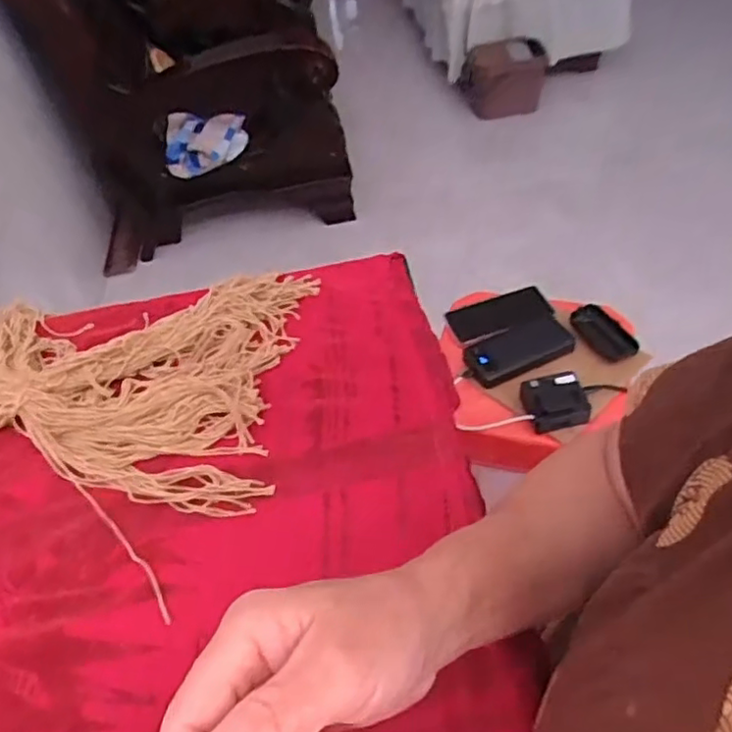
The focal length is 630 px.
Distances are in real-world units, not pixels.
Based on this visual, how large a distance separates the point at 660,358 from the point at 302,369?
1.686 m

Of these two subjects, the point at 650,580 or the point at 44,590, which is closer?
the point at 650,580

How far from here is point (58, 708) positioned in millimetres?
365

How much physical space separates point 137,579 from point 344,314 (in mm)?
269

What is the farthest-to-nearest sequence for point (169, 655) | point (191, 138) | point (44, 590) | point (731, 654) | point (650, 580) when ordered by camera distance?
point (191, 138) > point (44, 590) > point (169, 655) > point (650, 580) > point (731, 654)

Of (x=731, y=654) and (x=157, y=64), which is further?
(x=157, y=64)

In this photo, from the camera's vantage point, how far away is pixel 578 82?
2475 mm

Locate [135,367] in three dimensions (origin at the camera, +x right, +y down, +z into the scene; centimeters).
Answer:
(-19.8, 0.1, 54.1)

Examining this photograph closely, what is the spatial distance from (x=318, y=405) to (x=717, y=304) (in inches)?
73.51

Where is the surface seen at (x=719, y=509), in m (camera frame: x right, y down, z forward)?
(0.135, 0.055, 0.239)

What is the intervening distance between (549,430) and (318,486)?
1.600ft

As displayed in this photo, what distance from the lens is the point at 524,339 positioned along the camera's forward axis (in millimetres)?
942

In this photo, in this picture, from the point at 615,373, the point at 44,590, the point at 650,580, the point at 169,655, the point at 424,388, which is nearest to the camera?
the point at 650,580

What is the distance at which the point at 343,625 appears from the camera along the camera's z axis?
23.7 cm

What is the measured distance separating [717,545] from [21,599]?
413 millimetres

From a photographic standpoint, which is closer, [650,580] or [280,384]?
[650,580]

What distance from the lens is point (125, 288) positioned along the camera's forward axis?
6.642 feet

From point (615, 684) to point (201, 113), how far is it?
6.382 ft

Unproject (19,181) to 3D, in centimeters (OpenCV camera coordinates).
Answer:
(-91.4, -48.7, 165.2)

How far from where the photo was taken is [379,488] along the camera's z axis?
0.442 m

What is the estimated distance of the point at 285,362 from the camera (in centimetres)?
53.2

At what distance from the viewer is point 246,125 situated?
194.8cm

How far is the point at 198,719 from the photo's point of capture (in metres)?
0.222
